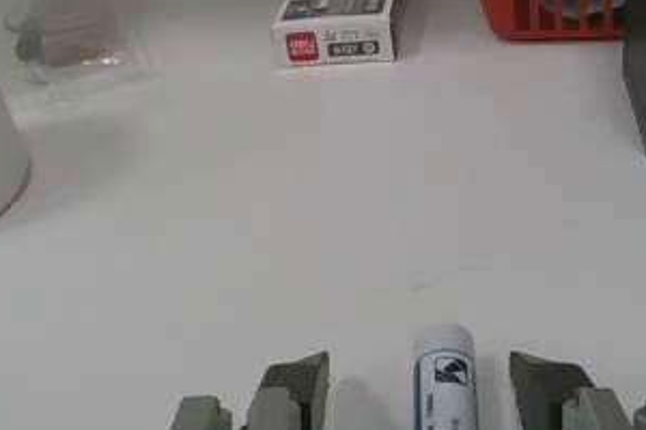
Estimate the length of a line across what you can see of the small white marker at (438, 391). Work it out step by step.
True size ≈ 1.5 cm
Endpoints: (414, 391), (476, 391)
Size in pixels = 476 − 414 = 62 px
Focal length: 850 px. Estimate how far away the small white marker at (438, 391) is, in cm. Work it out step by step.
Depth = focal length × true size / size in pixels = 850 × 1.5 / 62 = 20.6 cm
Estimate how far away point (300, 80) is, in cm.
39.9
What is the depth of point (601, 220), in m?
0.283
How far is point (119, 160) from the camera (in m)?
0.355
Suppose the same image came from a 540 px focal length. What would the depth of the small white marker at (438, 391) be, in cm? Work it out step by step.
Depth = focal length × true size / size in pixels = 540 × 1.5 / 62 = 13.1 cm
